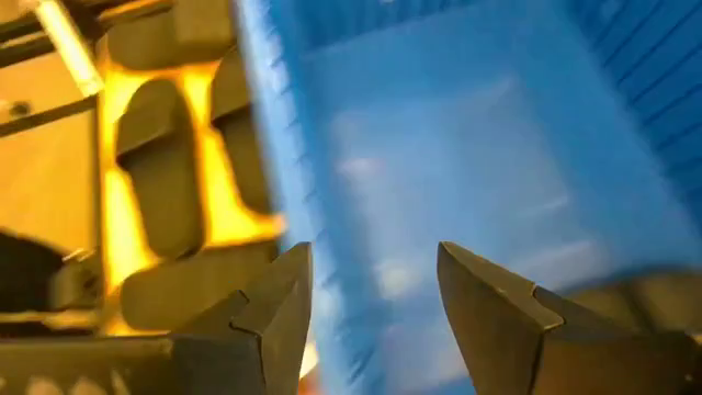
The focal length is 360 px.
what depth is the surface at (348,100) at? 480 mm
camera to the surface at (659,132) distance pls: 407 mm
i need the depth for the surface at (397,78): 481 mm
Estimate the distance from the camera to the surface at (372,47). 497 mm
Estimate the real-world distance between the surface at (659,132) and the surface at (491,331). 476 mm
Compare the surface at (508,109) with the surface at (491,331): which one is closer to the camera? The surface at (491,331)
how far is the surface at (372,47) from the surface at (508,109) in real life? 201 mm
